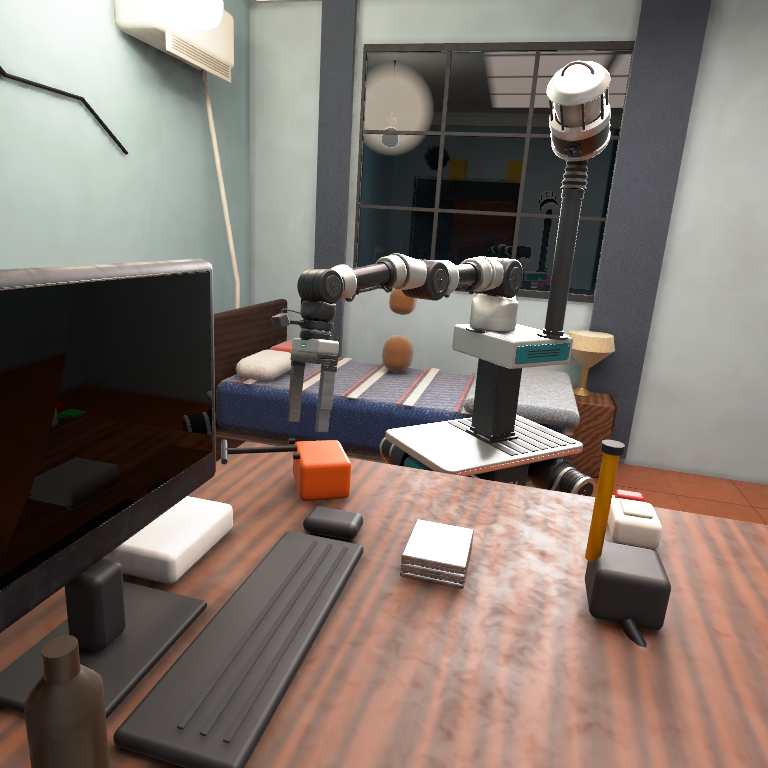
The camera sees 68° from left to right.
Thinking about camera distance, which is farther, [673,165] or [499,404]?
[673,165]

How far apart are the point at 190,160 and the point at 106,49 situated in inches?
27.49

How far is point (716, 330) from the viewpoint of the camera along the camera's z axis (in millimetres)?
3181

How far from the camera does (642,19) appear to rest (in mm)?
2883

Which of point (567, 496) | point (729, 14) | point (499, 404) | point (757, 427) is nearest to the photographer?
point (567, 496)

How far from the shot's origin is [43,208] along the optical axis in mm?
2166

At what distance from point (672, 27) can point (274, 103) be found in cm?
222.4

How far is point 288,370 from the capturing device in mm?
3155

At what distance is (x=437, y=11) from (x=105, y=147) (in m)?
1.965

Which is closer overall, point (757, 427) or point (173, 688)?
point (173, 688)

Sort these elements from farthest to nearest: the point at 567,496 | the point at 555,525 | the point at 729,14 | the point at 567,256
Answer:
the point at 729,14
the point at 567,256
the point at 567,496
the point at 555,525

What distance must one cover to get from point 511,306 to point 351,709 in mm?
1232

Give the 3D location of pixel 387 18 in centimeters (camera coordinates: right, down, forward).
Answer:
(2.0, -207.8, 322.5)

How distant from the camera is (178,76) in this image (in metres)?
2.841

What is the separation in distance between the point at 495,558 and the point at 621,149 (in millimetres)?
2821

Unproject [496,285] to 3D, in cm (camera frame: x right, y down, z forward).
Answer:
(31.6, -27.6, 159.2)

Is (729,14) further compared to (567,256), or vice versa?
(729,14)

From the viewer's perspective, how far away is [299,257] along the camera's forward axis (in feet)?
12.119

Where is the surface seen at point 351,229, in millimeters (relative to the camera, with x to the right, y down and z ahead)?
(-204, -971, 3564)

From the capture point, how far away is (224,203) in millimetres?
3140

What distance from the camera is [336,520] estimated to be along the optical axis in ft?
3.222

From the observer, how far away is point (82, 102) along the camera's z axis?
228.2cm

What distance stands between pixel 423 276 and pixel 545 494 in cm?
56.2
